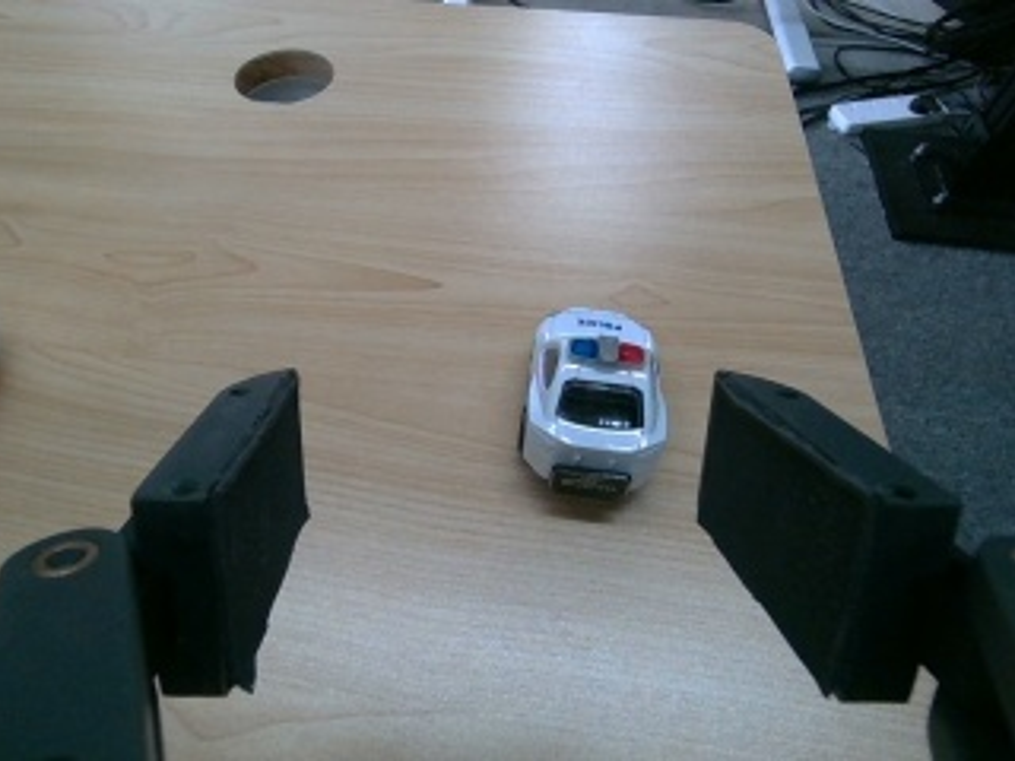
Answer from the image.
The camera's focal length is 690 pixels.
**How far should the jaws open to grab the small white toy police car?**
Approx. 38 mm

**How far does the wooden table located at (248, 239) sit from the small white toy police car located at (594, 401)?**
Approx. 159 mm

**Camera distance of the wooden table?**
Approx. 277 mm

